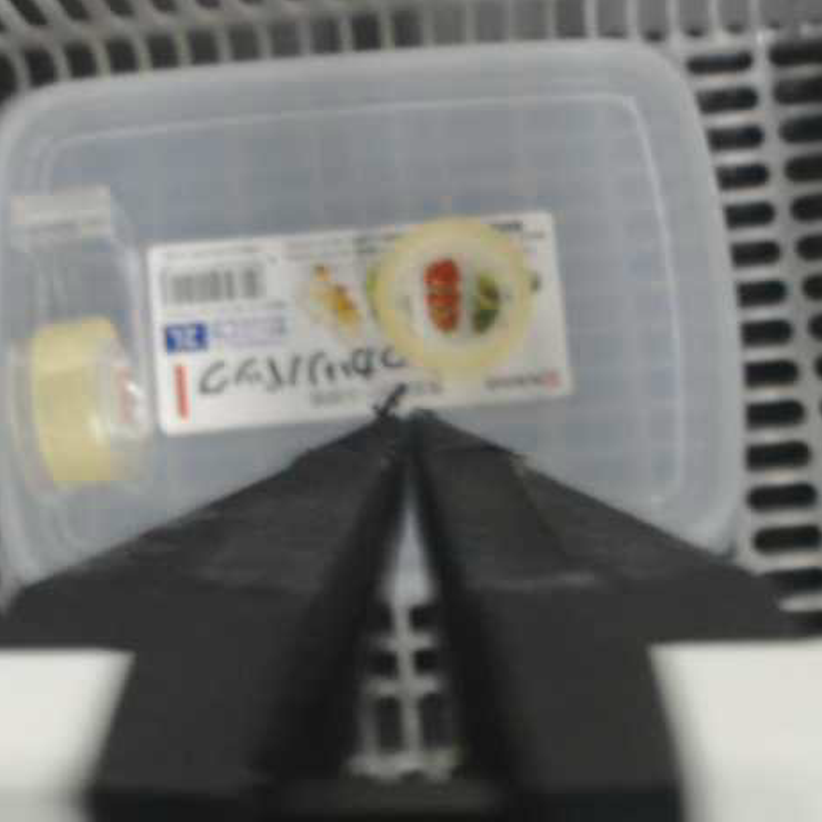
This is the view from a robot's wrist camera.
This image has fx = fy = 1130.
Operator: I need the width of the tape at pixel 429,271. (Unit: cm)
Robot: ~4.4 cm
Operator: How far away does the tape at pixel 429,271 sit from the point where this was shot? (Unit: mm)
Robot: ~318 mm
